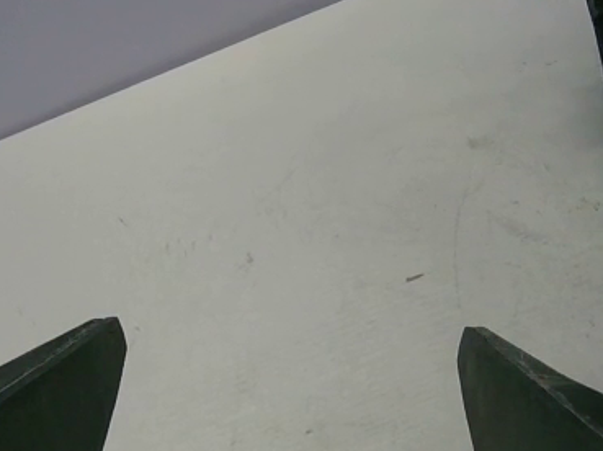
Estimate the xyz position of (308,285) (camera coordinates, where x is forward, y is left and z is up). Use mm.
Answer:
(447, -5, -42)

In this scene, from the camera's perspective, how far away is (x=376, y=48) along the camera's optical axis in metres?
0.60

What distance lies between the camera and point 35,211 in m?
0.59

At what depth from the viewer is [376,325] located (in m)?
0.41

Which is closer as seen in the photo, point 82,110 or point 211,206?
point 211,206

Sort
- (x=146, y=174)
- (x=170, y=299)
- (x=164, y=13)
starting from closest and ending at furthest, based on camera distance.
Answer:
1. (x=170, y=299)
2. (x=146, y=174)
3. (x=164, y=13)

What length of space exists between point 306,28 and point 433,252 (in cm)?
31.4

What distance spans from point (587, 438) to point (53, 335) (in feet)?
1.53

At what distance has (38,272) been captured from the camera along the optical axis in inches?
21.01

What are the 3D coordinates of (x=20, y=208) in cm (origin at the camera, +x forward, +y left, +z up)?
(59.6, 25.9, 1.5)

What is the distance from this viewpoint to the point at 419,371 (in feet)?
1.26

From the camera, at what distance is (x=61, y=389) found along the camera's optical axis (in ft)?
0.38

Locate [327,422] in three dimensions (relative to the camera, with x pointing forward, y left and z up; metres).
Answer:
(0.378, -0.016, -0.118)

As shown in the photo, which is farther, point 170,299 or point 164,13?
point 164,13

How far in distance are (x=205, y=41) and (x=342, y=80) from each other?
173 millimetres

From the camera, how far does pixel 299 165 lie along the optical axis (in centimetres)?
52.7

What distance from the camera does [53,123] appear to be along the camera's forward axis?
0.67m

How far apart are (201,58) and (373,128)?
232mm

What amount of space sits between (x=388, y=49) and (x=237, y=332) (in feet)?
1.00

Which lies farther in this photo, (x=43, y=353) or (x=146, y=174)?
(x=146, y=174)

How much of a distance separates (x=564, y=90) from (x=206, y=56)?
13.83 inches

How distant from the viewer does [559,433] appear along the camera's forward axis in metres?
0.09

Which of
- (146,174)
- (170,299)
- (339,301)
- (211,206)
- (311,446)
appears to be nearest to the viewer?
(311,446)
